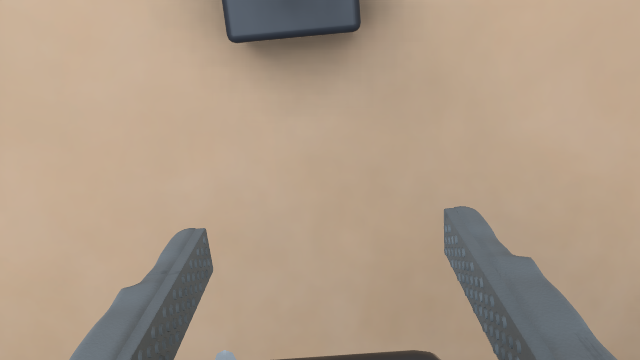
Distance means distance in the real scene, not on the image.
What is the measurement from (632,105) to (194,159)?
0.235 meters

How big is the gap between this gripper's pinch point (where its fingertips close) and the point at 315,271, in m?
0.124

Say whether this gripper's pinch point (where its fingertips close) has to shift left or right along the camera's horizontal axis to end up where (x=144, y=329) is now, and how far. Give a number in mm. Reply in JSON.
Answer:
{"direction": "left", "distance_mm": 43}

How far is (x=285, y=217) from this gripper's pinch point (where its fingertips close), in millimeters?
111

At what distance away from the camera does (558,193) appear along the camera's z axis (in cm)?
26.9

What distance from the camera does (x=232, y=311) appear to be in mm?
296

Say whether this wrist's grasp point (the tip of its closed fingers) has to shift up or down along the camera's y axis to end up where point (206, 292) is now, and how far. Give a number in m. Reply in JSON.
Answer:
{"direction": "down", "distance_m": 0.047}

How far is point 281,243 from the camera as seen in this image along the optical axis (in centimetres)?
28.1

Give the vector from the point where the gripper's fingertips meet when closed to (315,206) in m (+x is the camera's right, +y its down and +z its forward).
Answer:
(-0.005, -0.006, 0.106)

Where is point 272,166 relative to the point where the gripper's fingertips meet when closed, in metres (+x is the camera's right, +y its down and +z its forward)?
(-0.028, -0.028, 0.099)

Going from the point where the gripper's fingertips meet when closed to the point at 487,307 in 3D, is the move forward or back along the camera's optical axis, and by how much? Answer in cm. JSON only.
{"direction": "back", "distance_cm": 4.7}

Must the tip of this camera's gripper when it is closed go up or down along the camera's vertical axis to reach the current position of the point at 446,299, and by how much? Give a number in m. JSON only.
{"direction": "down", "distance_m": 0.051}

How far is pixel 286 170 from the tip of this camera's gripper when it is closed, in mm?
105

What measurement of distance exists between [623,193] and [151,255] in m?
0.272

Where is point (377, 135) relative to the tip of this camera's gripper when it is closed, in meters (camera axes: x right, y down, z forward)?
(0.029, -0.045, 0.093)

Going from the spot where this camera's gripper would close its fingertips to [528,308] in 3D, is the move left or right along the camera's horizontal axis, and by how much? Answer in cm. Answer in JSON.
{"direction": "right", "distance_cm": 4.3}

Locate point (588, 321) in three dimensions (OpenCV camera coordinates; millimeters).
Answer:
(164, 87, 295)

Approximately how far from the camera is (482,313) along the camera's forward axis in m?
0.123

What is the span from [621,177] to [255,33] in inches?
8.33

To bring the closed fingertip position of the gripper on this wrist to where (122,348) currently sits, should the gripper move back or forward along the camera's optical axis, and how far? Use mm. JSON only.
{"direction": "back", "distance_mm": 62}
